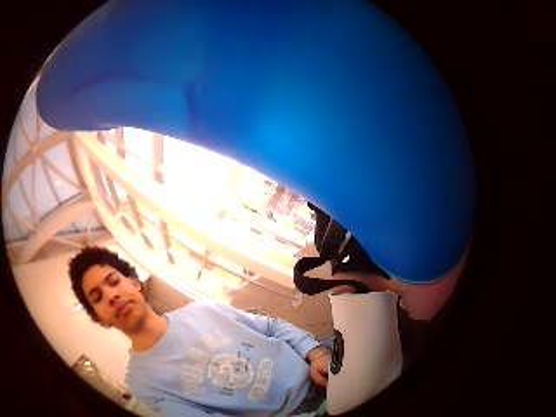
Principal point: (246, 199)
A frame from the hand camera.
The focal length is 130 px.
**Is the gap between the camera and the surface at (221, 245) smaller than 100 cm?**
No.

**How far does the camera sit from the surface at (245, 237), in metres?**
Approximately 1.456 m.

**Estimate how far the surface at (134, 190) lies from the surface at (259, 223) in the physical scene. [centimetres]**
Looks like 165.9 cm.

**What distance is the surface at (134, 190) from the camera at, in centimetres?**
Close to 132.4 cm.

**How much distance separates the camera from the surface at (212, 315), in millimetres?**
The camera is 339 mm from the surface at (212, 315).

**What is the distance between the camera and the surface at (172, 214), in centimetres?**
It's 130.8 cm away.

